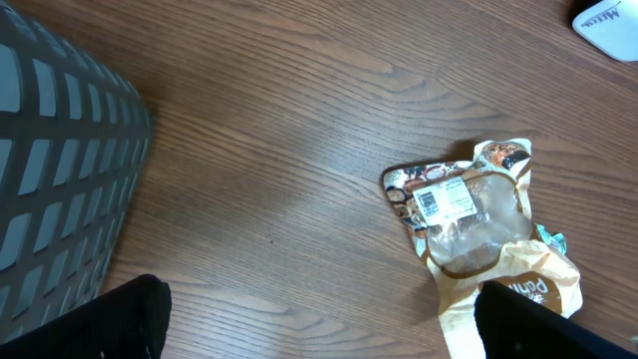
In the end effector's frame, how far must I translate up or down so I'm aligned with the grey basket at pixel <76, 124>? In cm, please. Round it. Up: 3 centimetres
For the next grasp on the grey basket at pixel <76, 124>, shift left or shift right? Left
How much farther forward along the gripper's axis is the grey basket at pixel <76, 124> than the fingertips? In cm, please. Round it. Roughly 9 centimetres
